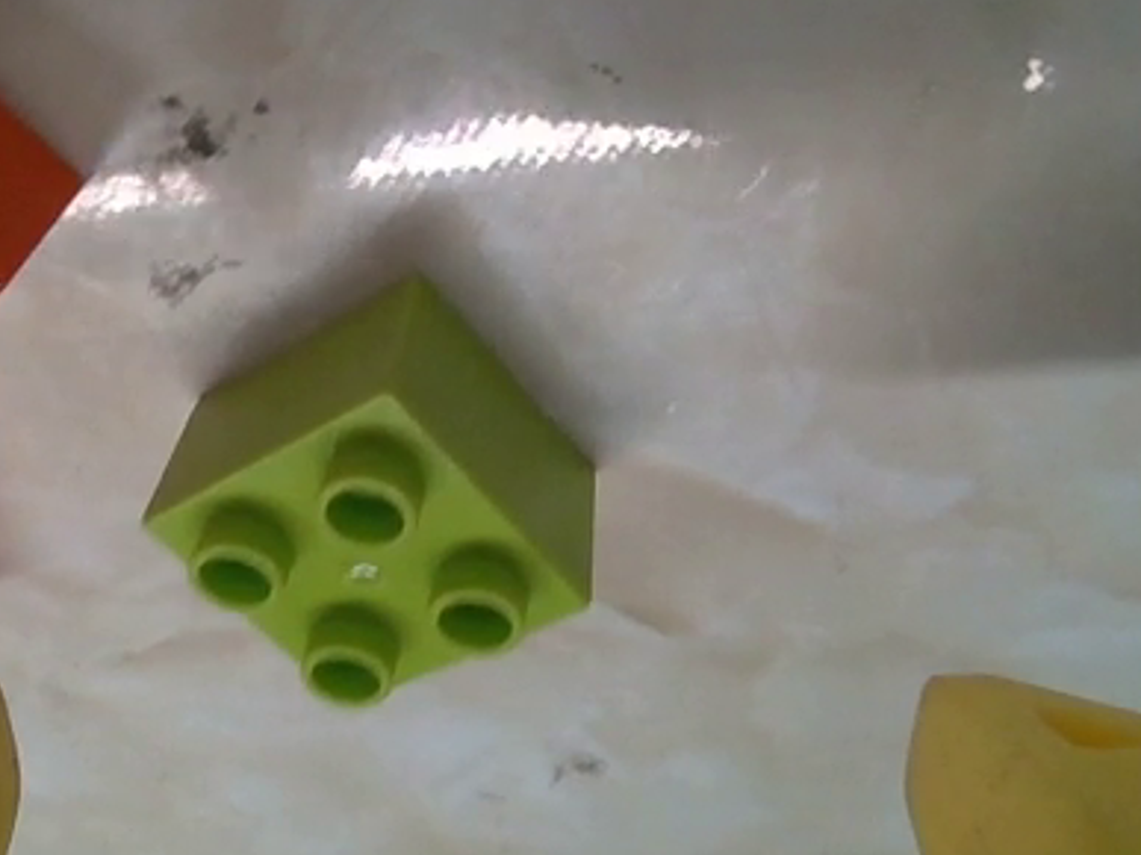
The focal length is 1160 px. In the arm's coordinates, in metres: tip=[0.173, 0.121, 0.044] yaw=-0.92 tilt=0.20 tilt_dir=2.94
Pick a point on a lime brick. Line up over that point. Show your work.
Lime brick: pixel (370, 487)
Going straight down, the gripper lands at: (488, 575)
Offset right in the image ≈ -0.010 m
Offset up in the image ≈ 0.012 m
Image right, in the arm's axes = (cos(yaw), sin(yaw)) = (cos(-0.92), sin(-0.92)) = (0.606, -0.796)
Image up, in the arm's axes = (-sin(yaw), cos(yaw)) = (0.796, 0.606)
Move = offset right × image right + offset up × image up = -0.010 × (0.606, -0.796) + 0.012 × (0.796, 0.606) = (0.003, 0.015) m
Goal = tip + move = (0.173, 0.121) + (0.003, 0.015) = (0.176, 0.136) m
Distance to move = √(0.003² + 0.015²) = 0.015 m
Lined up before moving (within 0.02 m)? 0.015 < 0.02, so yes
